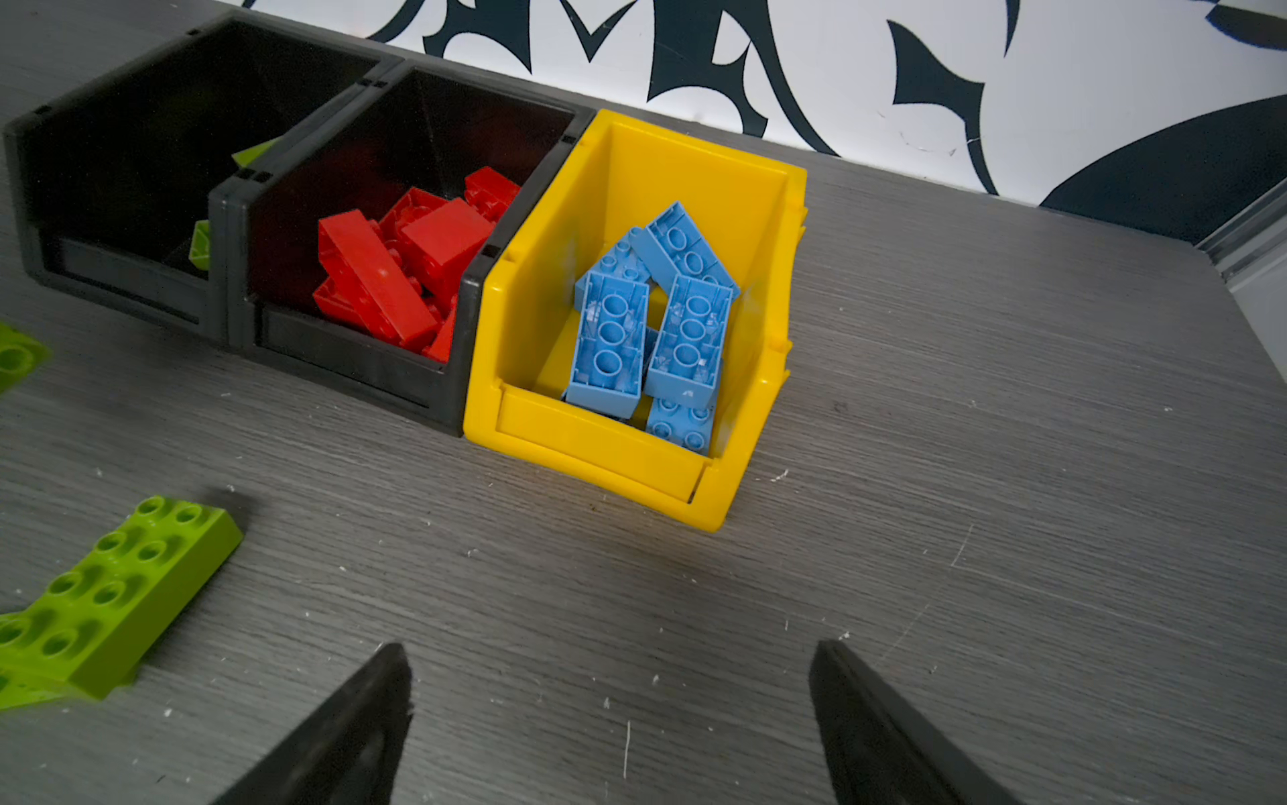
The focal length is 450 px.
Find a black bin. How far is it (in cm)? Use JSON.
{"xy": [444, 121], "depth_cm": 28.1}
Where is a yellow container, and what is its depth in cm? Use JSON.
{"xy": [632, 169], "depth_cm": 26.1}
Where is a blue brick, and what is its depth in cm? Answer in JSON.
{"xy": [672, 247], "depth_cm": 25.3}
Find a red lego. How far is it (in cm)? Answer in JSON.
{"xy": [489, 191], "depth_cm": 28.5}
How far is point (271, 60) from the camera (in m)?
0.29
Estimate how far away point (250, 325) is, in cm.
20.7
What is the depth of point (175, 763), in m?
0.16
